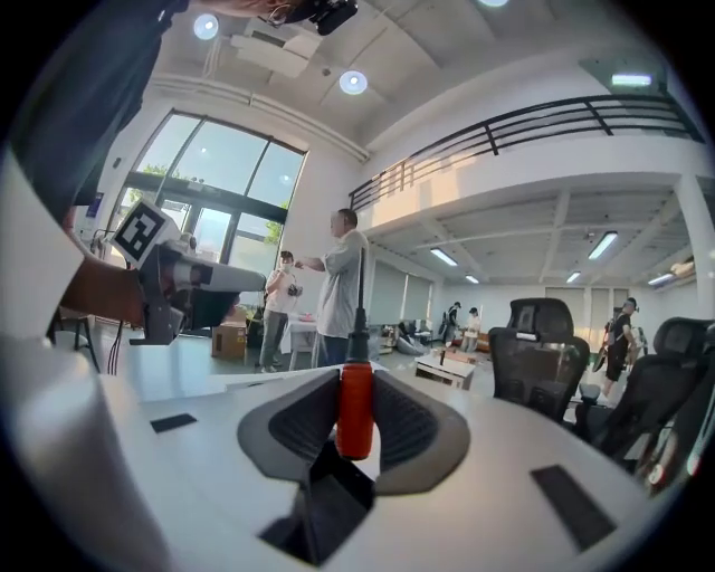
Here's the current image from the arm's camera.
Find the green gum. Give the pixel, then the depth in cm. I can't find the green gum in this picture.
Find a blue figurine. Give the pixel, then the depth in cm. I can't spot any blue figurine.
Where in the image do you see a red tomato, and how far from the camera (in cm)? There isn't a red tomato in this view.
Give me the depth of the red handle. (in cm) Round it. It's 9cm away.
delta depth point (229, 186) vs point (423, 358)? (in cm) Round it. Close to 55cm.
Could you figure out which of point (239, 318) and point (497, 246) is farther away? Point (497, 246), I'd say.
